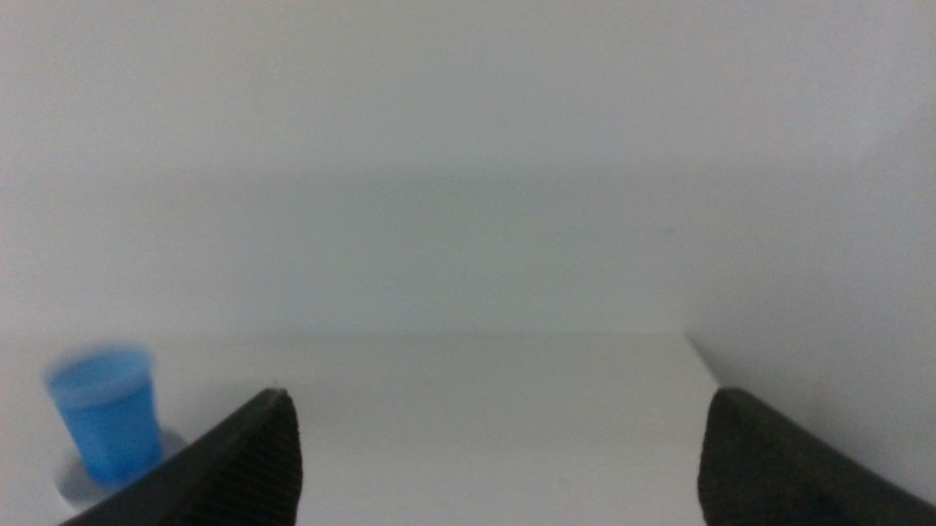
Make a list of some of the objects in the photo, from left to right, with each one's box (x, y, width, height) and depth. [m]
- blue plastic cup: [45, 345, 117, 143]; 0.455 m
- gray saucer: [56, 428, 131, 83]; 0.473 m

